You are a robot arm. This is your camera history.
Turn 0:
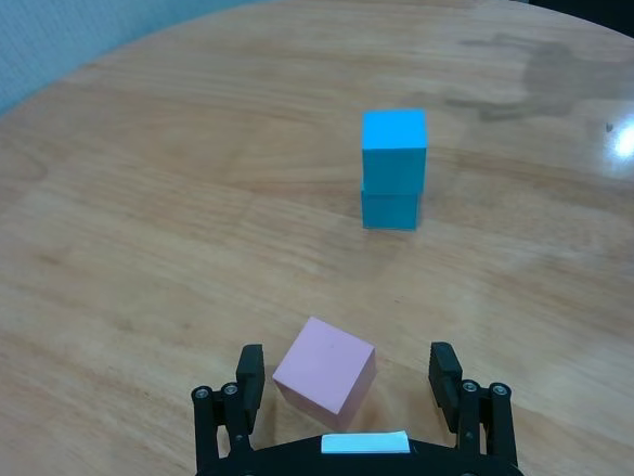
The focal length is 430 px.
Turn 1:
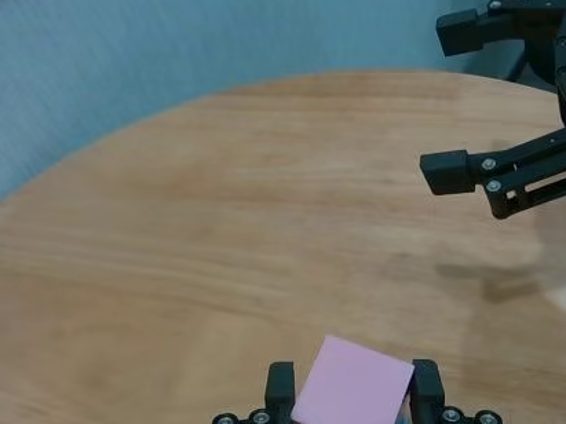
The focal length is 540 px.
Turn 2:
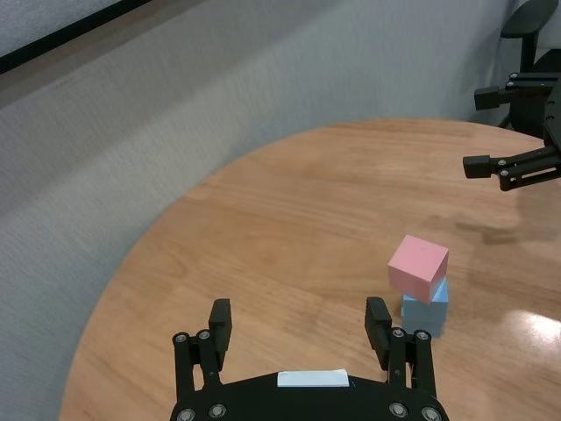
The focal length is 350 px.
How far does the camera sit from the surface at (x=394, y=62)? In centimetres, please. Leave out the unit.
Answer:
76.5
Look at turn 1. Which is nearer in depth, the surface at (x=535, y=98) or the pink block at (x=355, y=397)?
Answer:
pink block at (x=355, y=397)
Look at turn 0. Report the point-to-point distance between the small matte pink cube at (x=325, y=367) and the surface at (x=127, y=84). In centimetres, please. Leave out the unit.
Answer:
34.2
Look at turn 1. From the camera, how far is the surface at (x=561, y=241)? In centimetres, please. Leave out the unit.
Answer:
28.3
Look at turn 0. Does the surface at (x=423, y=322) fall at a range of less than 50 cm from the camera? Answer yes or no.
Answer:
yes
